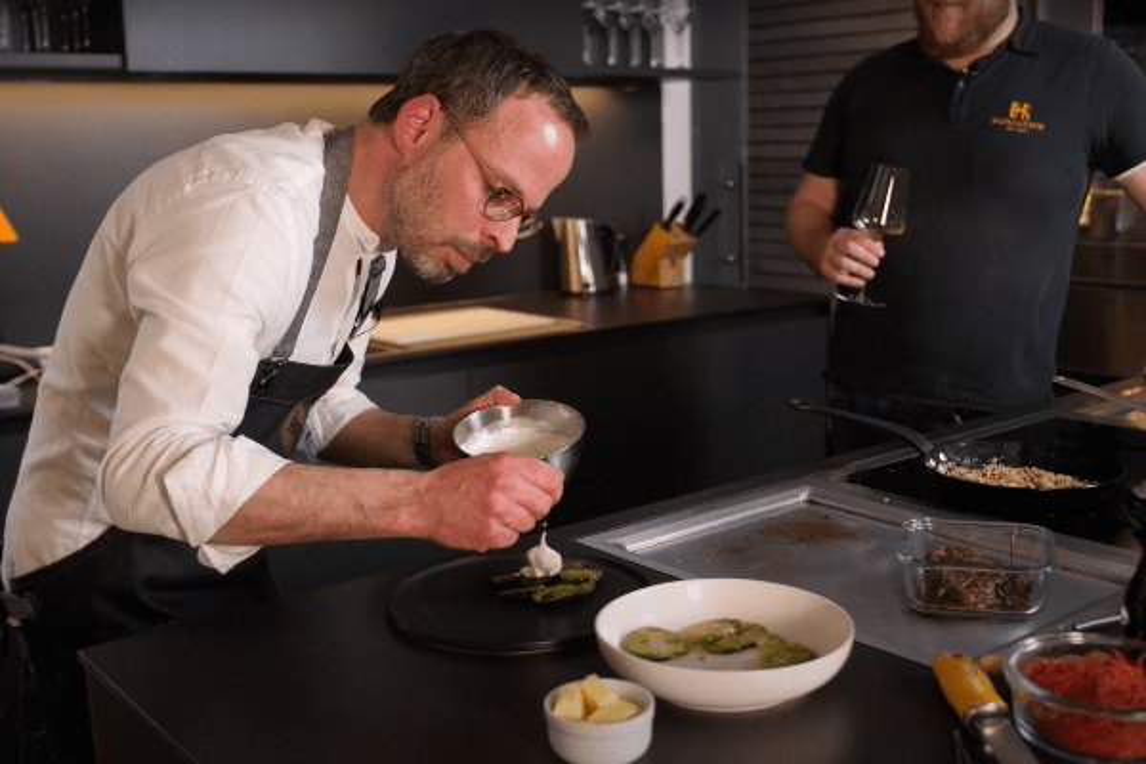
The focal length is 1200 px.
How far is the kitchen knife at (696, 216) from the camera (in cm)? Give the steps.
Edges: (700, 192), (688, 233)
Physical span across the view ≈ 15.0 cm
Apparent span = √((700 − 688)² + (233 − 192)²) = 43 px
Distance = focal length × physical span ÷ apparent span = 1200 × 15.0 ÷ 43 = 418.6 cm
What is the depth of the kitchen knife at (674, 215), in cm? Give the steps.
Edges: (683, 198), (663, 228)
Physical span across the view ≈ 12.9 cm
Apparent span = √((683 − 663)² + (228 − 198)²) = 36 px
Distance = focal length × physical span ÷ apparent span = 1200 × 12.9 ÷ 36 = 430.0 cm
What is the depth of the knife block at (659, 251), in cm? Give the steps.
Edges: (631, 283), (696, 238)
Physical span across the view ≈ 27.7 cm
Apparent span = √((696 − 631)² + (283 − 238)²) = 79 px
Distance = focal length × physical span ÷ apparent span = 1200 × 27.7 ÷ 79 = 420.8 cm
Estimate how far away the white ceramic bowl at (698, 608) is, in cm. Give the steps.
Edges: (595, 637), (855, 637)
Physical span across the view ≈ 24.7 cm
Apparent span = 855 − 595 = 260 px
Distance = focal length × physical span ÷ apparent span = 1200 × 24.7 ÷ 260 = 114.0 cm
